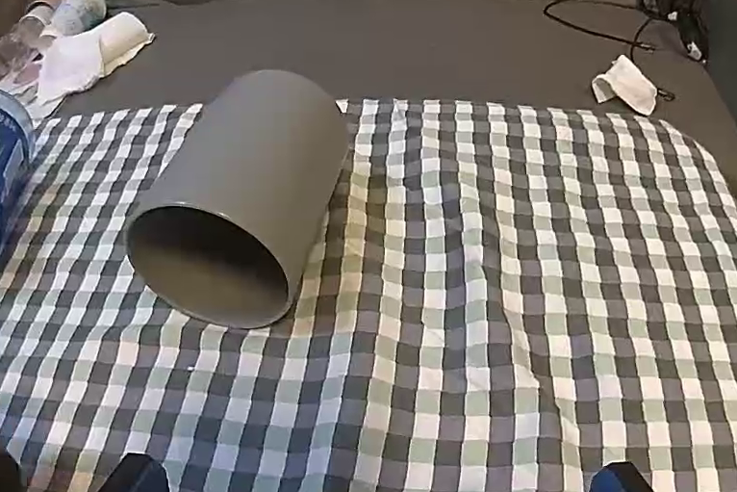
Q: Please work out how wide the grey round cup at (x=196, y=234) is. Use m.
A: 0.065 m
